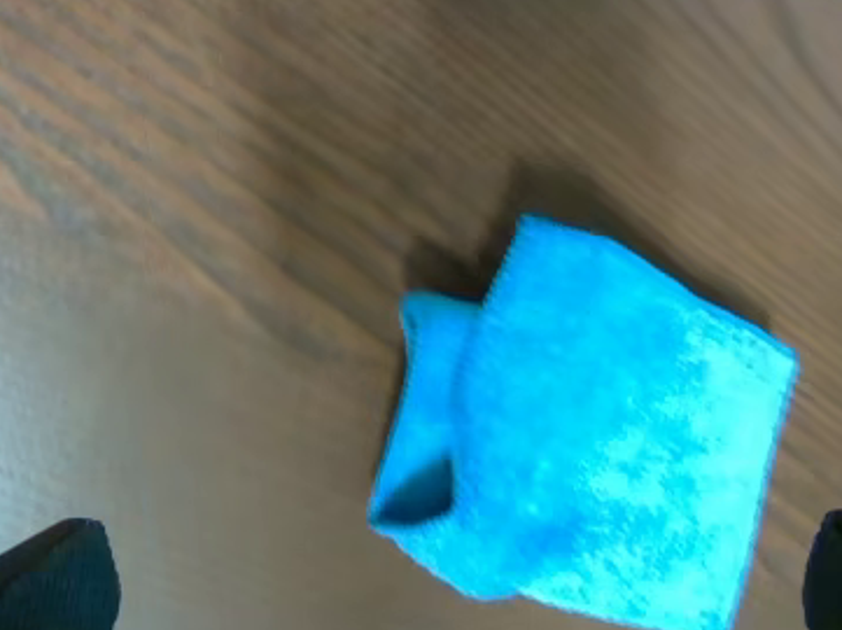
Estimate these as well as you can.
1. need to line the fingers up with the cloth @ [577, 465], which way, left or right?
right
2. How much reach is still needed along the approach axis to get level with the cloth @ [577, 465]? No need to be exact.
15 centimetres
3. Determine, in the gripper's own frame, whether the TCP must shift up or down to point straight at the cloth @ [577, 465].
down
